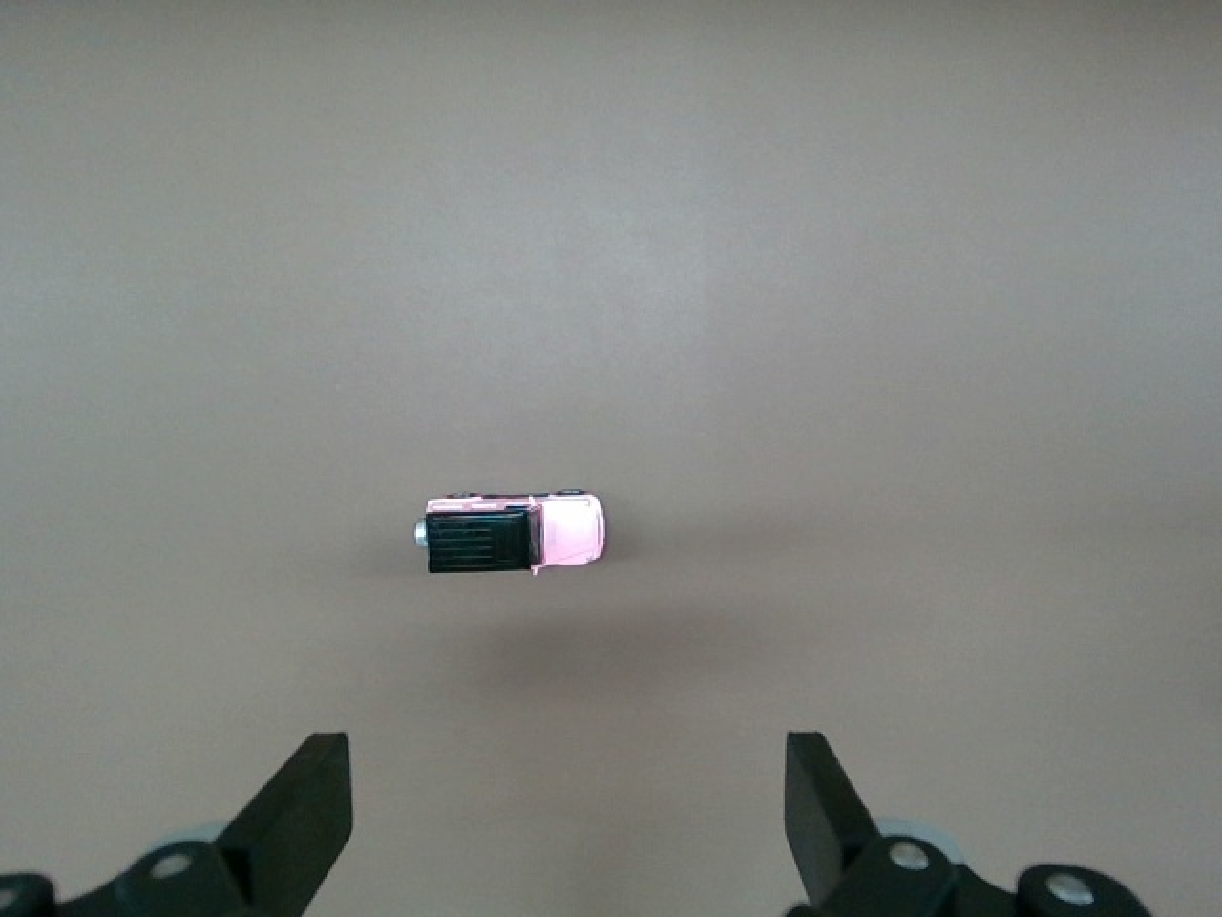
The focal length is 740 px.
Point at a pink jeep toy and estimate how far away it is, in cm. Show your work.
Position in the image: (472, 533)
Opposite edges: (415, 535), (604, 529)
Apparent span = √((604 - 415)² + (535 - 529)²) = 189 px
Physical span ≈ 13.1 cm
Distance from the camera = focal length · physical span / apparent span = 740 · 13.1 / 189 = 51.3 cm
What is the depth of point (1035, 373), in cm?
55.0
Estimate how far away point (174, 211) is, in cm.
52.1
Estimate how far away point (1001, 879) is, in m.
0.600
